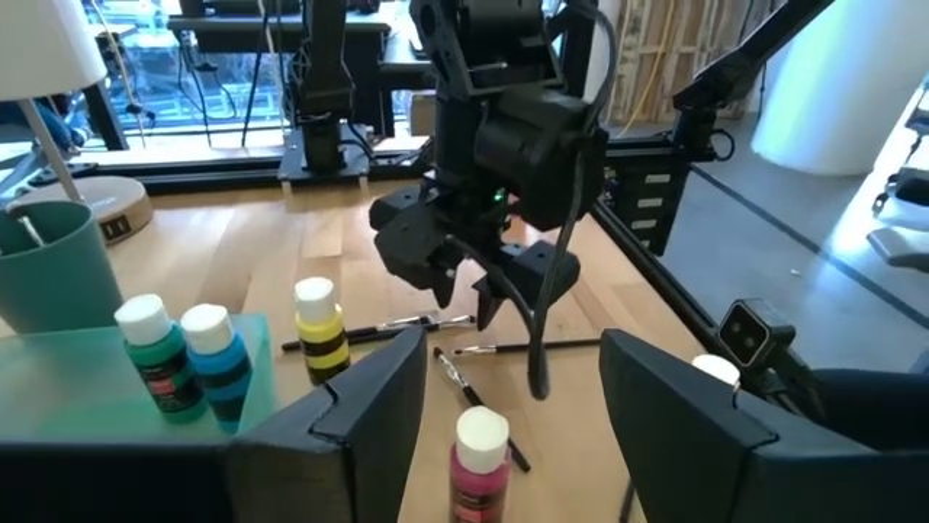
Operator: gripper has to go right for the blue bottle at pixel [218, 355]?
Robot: No.
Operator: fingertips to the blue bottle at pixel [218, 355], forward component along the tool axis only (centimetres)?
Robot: 16.8 centimetres.
